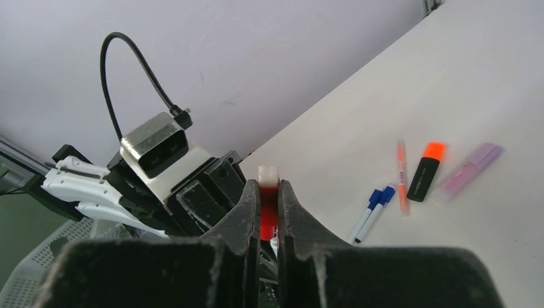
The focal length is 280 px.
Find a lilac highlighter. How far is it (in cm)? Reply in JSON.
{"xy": [482, 157], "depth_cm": 38.8}
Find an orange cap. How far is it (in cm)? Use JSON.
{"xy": [435, 149], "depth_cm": 43.6}
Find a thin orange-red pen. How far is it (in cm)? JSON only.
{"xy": [401, 144], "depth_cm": 49.1}
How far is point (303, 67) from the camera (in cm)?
70.0
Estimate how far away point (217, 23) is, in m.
0.584
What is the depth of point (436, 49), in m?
0.598
